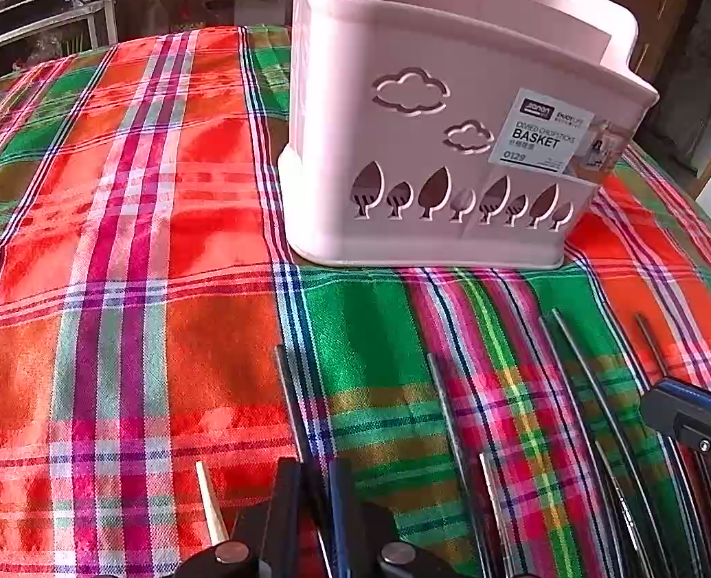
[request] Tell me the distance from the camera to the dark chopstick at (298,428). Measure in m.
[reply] 0.129 meters
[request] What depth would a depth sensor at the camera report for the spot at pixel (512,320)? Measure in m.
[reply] 0.173 meters
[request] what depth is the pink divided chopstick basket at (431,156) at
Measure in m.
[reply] 0.150 meters
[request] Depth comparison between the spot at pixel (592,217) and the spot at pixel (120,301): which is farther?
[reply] the spot at pixel (592,217)
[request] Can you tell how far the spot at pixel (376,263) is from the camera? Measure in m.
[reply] 0.181 meters
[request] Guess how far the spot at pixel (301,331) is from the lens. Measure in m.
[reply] 0.151 meters
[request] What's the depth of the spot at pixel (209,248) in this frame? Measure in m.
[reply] 0.169 meters
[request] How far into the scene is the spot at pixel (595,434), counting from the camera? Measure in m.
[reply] 0.147 meters
